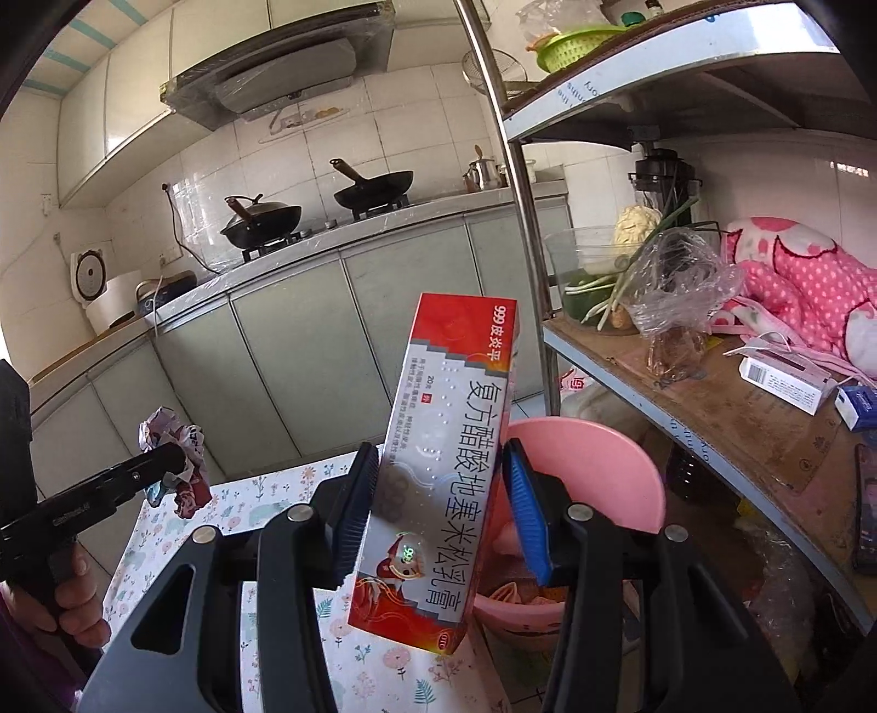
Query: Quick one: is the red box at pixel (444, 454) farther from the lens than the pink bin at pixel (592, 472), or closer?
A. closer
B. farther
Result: A.
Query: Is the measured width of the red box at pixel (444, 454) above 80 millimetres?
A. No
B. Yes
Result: A.
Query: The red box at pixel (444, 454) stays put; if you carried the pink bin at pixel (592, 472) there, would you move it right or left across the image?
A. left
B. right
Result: A.
